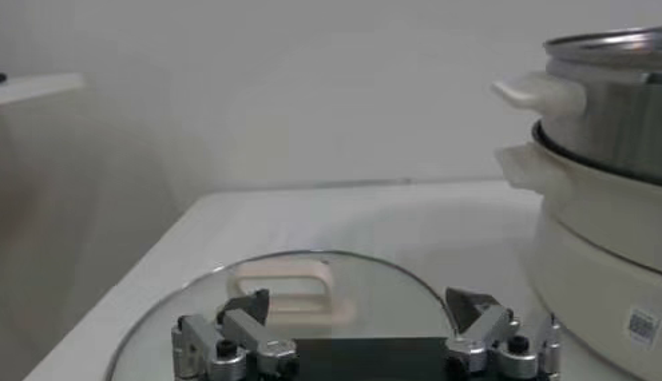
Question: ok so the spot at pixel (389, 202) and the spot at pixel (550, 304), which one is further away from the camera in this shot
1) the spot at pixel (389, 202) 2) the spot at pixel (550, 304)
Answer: 1

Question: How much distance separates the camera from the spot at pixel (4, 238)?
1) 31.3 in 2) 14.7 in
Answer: 1

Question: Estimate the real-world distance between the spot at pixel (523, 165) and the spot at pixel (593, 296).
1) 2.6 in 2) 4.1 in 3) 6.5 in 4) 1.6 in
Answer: 2

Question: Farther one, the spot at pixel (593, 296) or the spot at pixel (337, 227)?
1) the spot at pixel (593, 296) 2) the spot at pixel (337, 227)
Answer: 2

